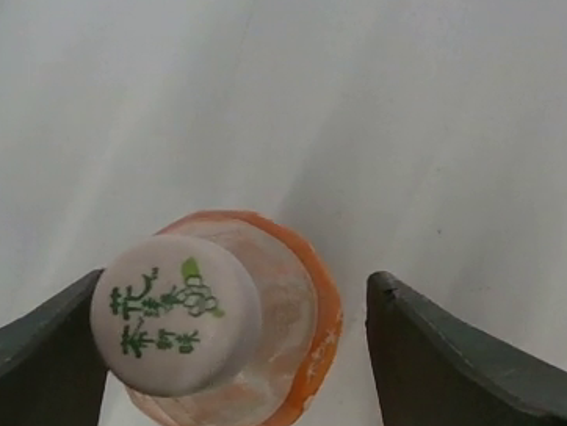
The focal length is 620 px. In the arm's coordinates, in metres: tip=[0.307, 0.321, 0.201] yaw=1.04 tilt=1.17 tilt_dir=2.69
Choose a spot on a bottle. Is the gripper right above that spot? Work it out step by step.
Bottle: pixel (216, 314)
Spot straight below the gripper: (238, 284)
Gap right in the image: about 0.003 m
Gap up in the image: about -0.012 m
Image right, in the arm's axes = (cos(yaw), sin(yaw)) = (cos(1.04), sin(1.04)) = (0.506, 0.862)
Image up, in the arm's axes = (-sin(yaw), cos(yaw)) = (-0.862, 0.506)
Move = gap right * image right + gap up * image up = 0.003 * (0.506, 0.862) + (-0.012) * (-0.862, 0.506) = (0.012, -0.003) m
New position = tip + move = (0.307, 0.321) + (0.012, -0.003) = (0.319, 0.318) m
Length of the move = sqrt(0.012^2 + (-0.003)^2) = 0.012 m
Lined up (within 0.02 m)? 0.012 < 0.02, so yes
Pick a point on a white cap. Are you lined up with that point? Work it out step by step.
White cap: pixel (176, 309)
Spot straight below the gripper: (238, 284)
Gap right in the image: about -0.004 m
Gap up in the image: about -0.011 m
Image right, in the arm's axes = (cos(yaw), sin(yaw)) = (cos(1.04), sin(1.04)) = (0.506, 0.862)
Image up, in the arm's axes = (-sin(yaw), cos(yaw)) = (-0.862, 0.506)
Move = gap right * image right + gap up * image up = -0.004 * (0.506, 0.862) + (-0.011) * (-0.862, 0.506) = (0.007, -0.009) m
New position = tip + move = (0.307, 0.321) + (0.007, -0.009) = (0.314, 0.312) m
Length of the move = sqrt(0.007^2 + (-0.009)^2) = 0.011 m
Lined up (within 0.02 m)? 0.011 < 0.02, so yes
